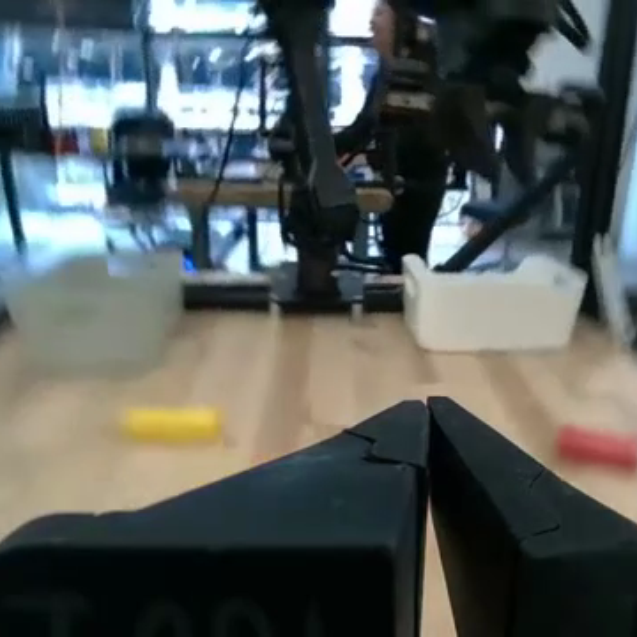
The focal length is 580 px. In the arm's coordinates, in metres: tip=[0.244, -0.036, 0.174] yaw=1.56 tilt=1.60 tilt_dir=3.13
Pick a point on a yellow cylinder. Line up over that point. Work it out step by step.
Yellow cylinder: at (153, 425)
Spot straight below the gripper: below the image
Gap right in the image: about -0.170 m
Gap up in the image: about 0.305 m
Image right, in the arm's axes = (cos(yaw), sin(yaw)) = (cos(1.56), sin(1.56)) = (0.011, 1.000)
Image up, in the arm's axes = (-sin(yaw), cos(yaw)) = (-1.000, 0.011)
Move = gap right * image right + gap up * image up = -0.170 * (0.011, 1.000) + 0.305 * (-1.000, 0.011) = (-0.307, -0.167) m
Goal = tip + move = (0.244, -0.036) + (-0.307, -0.167) = (-0.063, -0.203) m
Distance to move = sqrt((-0.307)^2 + (-0.167)^2) = 0.349 m
Lined up before the move (within 0.02 m)? 0.349 >= 0.02, so no
